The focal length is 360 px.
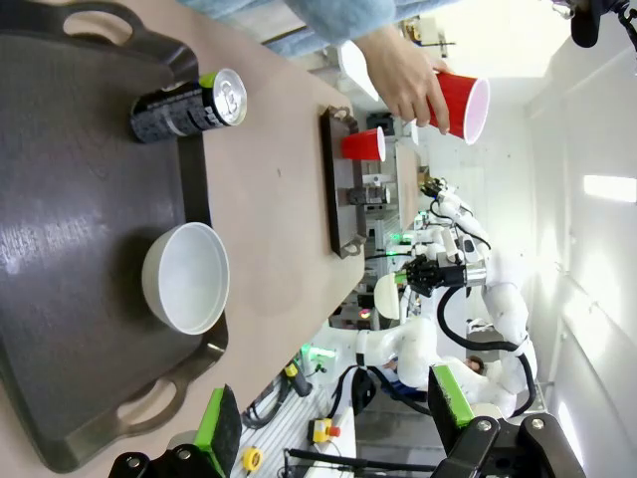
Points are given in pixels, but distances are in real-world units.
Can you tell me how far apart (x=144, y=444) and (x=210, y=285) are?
0.21 meters

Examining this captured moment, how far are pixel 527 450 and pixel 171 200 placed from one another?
1.330 feet

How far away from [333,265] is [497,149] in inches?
181.79

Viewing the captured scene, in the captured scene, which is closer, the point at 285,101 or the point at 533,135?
the point at 285,101

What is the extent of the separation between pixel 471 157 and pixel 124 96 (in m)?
5.11

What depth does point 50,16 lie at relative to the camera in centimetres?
20.4

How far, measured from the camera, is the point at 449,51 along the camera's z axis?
11.367 feet

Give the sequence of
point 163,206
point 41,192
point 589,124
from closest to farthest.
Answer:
point 41,192, point 163,206, point 589,124

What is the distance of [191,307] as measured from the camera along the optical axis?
376 mm

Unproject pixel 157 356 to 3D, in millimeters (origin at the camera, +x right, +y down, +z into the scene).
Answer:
(-173, 123, 371)

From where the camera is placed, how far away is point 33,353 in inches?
8.94

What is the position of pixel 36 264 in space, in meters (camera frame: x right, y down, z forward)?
(-0.226, 0.014, 0.237)

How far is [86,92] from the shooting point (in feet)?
0.90

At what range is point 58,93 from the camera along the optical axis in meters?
0.24

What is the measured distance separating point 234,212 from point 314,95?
0.46 meters

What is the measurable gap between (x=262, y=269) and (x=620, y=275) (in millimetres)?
3218

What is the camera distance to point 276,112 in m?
0.65

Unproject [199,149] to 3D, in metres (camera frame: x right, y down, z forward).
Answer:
(-0.129, -0.112, 0.396)

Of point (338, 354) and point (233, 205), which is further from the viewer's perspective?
point (338, 354)

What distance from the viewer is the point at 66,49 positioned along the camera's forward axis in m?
0.24

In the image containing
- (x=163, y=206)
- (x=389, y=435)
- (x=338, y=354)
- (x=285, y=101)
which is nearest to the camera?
(x=163, y=206)

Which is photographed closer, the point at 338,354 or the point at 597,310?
the point at 338,354

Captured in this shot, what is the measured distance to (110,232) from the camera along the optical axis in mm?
318
